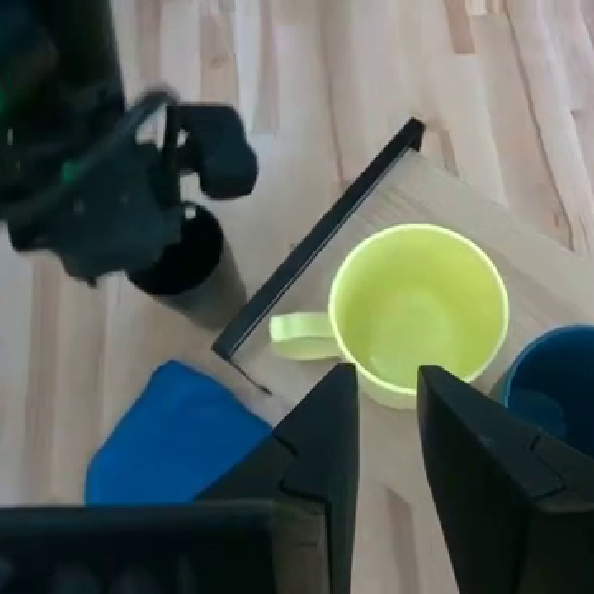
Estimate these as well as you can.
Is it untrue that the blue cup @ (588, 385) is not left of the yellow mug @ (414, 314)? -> no
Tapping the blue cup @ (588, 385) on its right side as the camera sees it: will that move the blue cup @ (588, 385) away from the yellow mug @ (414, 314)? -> no
